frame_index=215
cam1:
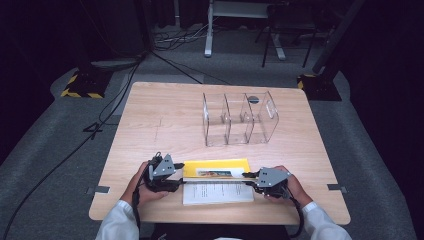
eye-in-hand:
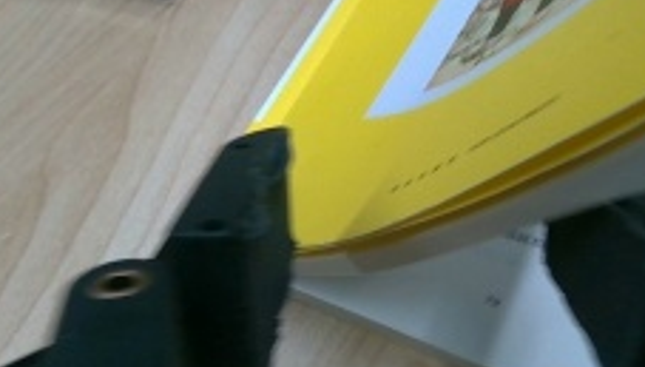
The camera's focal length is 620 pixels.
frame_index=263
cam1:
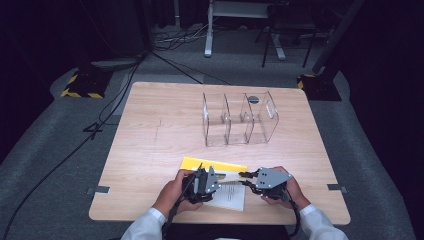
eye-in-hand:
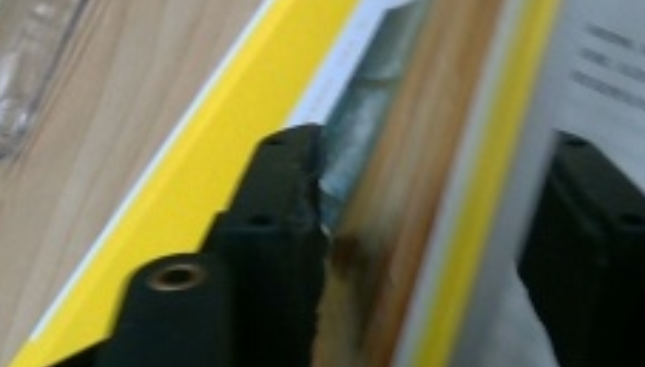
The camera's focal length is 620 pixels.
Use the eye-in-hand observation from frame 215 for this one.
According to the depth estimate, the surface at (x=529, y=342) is 0.145 m from the camera.
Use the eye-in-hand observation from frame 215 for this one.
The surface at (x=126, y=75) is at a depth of 0.214 m.
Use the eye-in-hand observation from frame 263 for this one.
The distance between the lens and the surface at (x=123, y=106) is 0.212 m.
